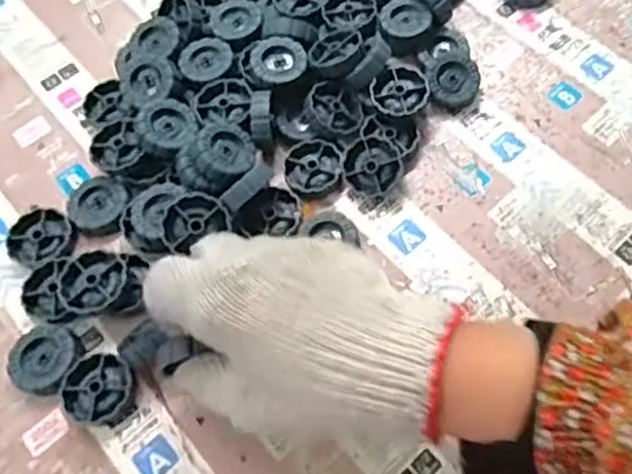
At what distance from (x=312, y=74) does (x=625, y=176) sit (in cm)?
22.4

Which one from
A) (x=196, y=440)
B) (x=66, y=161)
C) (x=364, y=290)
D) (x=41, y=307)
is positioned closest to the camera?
(x=364, y=290)

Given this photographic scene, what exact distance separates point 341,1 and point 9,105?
0.829 feet

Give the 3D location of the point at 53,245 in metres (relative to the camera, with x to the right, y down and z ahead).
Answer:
(-0.162, 0.004, 0.459)

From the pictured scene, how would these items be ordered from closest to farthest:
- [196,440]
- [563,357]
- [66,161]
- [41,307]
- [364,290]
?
1. [563,357]
2. [364,290]
3. [196,440]
4. [41,307]
5. [66,161]

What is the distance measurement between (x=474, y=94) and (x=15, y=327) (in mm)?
327

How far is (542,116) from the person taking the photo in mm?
449

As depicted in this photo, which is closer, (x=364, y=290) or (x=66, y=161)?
(x=364, y=290)

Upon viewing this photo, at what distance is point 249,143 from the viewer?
447mm

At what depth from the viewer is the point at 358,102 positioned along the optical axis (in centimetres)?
46.6

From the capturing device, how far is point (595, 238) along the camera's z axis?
16.00 inches

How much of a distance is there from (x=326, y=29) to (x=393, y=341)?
285 millimetres

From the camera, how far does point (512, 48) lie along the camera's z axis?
0.474m

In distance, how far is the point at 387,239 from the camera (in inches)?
16.94

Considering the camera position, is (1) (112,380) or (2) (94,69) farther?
(2) (94,69)

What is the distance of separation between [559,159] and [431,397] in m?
0.229

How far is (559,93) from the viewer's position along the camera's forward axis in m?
0.452

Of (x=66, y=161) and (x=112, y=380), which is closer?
(x=112, y=380)

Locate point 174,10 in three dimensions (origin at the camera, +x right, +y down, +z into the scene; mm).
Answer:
(-100, -166, 502)

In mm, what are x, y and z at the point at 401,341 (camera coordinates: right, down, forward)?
(37, 43, 281)

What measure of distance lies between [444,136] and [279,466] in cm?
23.3

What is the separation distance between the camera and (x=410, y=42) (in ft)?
1.553

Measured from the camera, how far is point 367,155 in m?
0.436
